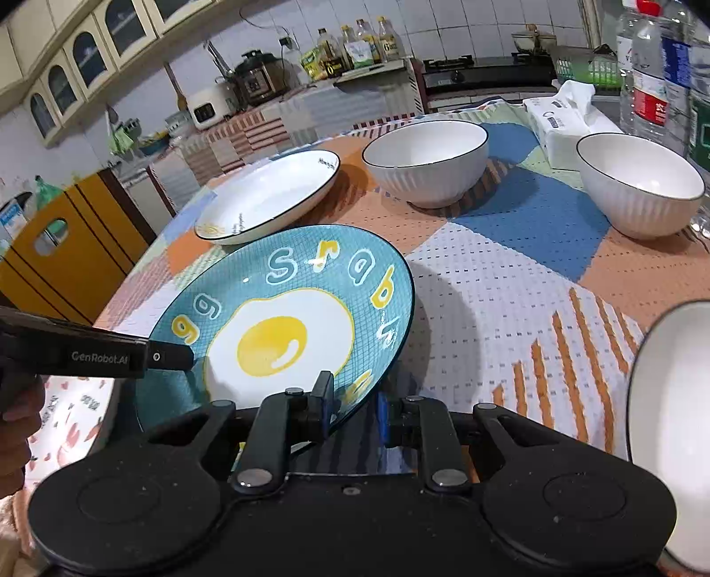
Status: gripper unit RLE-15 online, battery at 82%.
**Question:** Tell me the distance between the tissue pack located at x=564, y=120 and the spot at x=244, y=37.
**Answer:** 1641 mm

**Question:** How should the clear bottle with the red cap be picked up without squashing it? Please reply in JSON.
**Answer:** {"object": "clear bottle with red cap", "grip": "hold it around the body with light, even pressure", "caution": "keep it upright and avoid squeezing hard, since thin plastic can buckle"}

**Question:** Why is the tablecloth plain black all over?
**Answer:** It isn't plain black; it's a colourful patchwork pattern with orange, blue and white areas.

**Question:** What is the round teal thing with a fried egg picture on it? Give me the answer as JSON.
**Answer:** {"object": "plate"}

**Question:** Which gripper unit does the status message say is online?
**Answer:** The unit reported online is RLE-15.

